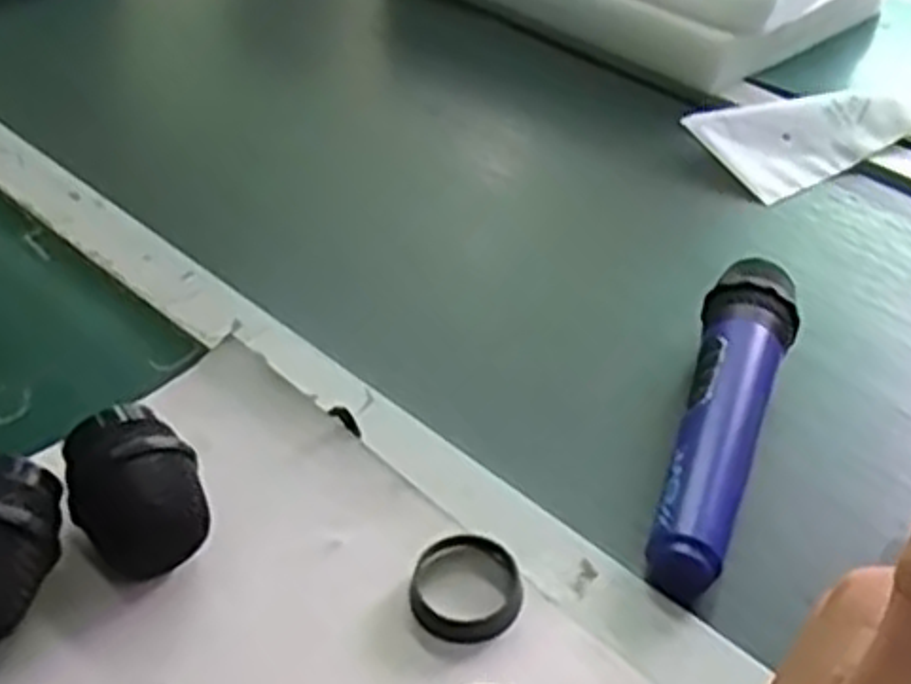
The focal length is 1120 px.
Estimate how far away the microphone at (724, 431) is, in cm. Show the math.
Edge pixels: (764, 258), (680, 602)
True size across the view ≈ 16.4 cm
Size in pixels = √((764 − 680)² + (602 − 258)²) = 354 px
Distance = focal length × true size ÷ size in pixels = 1120 × 16.4 ÷ 354 = 51.9 cm
